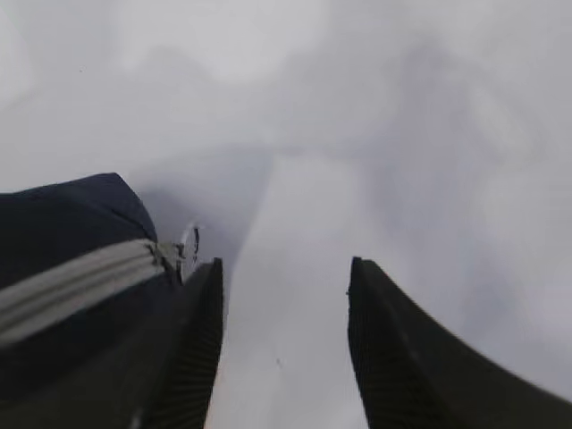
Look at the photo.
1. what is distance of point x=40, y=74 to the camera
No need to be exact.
13 in
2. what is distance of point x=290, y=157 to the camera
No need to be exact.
12 in
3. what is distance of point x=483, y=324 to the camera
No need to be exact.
11 in
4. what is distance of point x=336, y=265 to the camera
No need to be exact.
11 in
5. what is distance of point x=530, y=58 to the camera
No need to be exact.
12 in
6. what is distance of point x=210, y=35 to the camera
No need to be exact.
13 in
